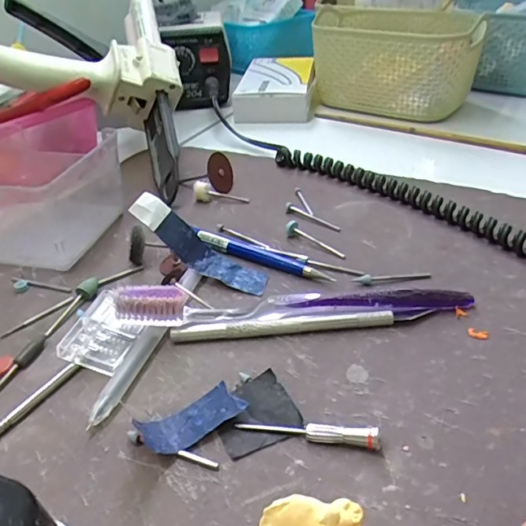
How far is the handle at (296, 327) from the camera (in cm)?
25.8
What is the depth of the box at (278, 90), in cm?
57.0
